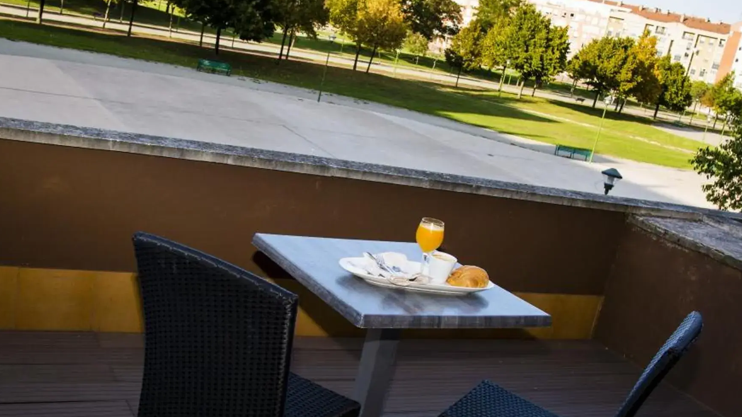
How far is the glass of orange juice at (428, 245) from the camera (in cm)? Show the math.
Edge pixels: (428, 217), (425, 270)
Real size ≈ 18.7 cm
Size in the image = √((428 − 425)² + (270 − 217)²) = 53 px
Focal length ≈ 770 px
Distance = focal length × real size / size in the image = 770 × 18.7 / 53 = 271.7 cm
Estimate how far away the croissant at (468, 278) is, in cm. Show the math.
Edge pixels: (447, 277), (490, 282)
Real size ≈ 14.5 cm
Size in the image = √((490 − 447)² + (282 − 277)²) = 43 px
Distance = focal length × real size / size in the image = 770 × 14.5 / 43 = 259.7 cm
